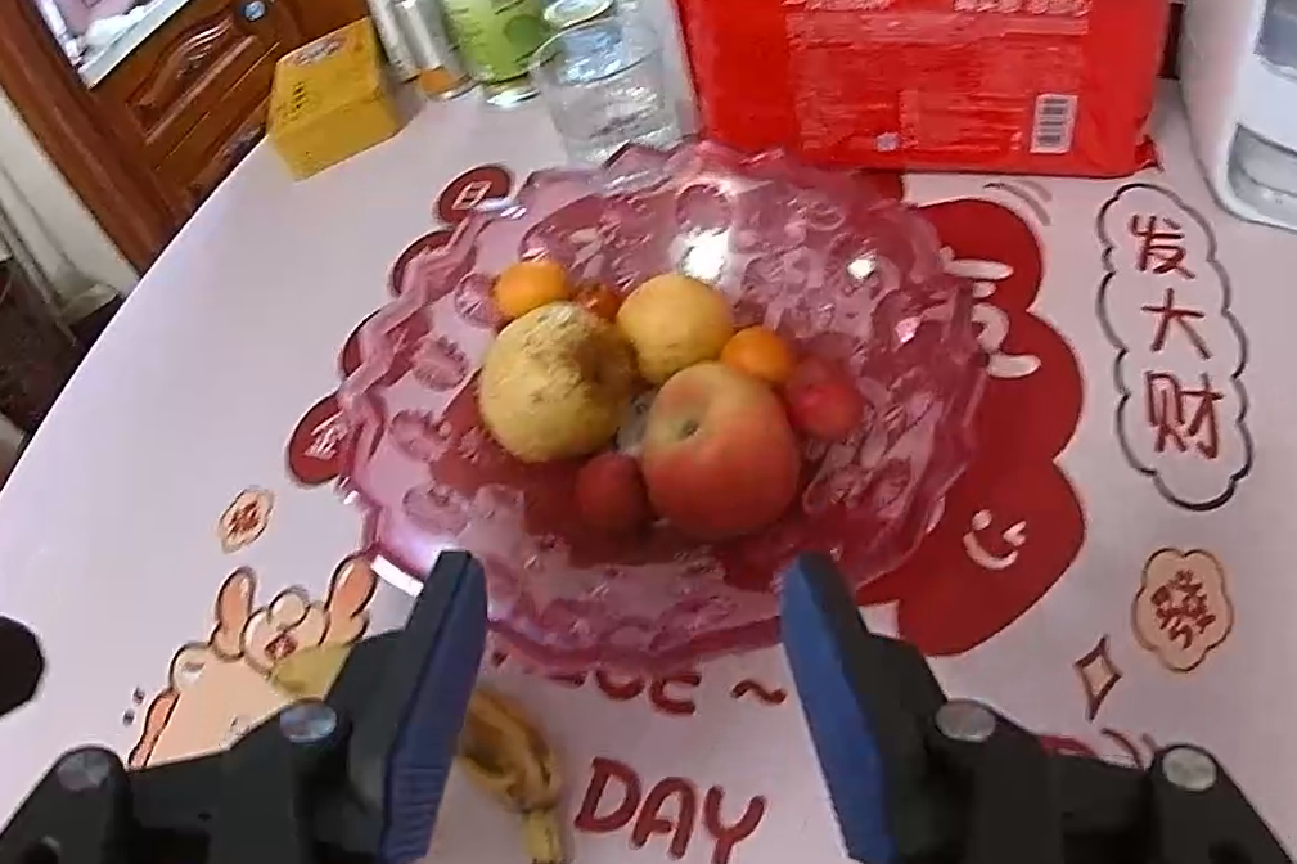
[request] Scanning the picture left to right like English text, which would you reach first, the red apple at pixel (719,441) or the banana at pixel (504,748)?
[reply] The banana.
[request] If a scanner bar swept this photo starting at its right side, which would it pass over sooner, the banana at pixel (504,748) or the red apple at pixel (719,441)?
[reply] The red apple.
